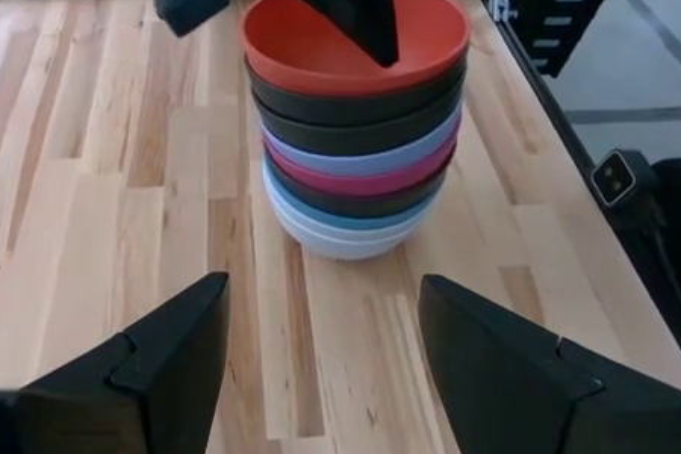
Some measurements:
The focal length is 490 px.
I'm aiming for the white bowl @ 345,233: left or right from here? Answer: right
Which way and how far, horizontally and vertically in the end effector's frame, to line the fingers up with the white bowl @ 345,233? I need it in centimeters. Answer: 3 centimeters right; 8 centimeters down
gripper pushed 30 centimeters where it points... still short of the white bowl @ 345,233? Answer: no
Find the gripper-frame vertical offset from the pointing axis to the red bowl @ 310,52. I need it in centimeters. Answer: 4 centimeters up
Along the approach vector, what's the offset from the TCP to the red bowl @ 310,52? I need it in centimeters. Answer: 28 centimeters
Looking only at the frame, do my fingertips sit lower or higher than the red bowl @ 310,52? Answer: lower
